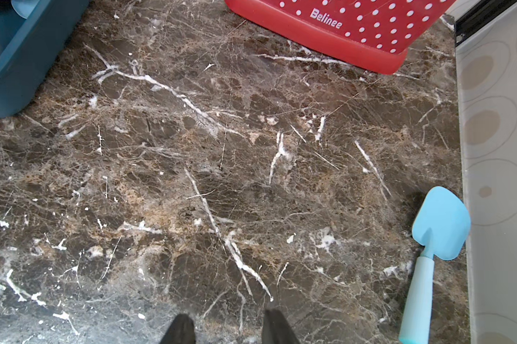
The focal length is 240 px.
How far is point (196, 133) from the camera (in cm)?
30.6
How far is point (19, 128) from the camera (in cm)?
26.9
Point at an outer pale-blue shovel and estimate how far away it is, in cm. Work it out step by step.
Position in the image: (443, 220)
Opposite edges: (400, 341), (453, 193)
Span in pixels = √((453 - 400)² + (341 - 193)²) = 157 px
Physical span ≈ 19.8 cm
Depth = focal length · physical span / span in pixels = 240 · 19.8 / 157 = 30.3 cm
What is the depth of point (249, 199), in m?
0.30
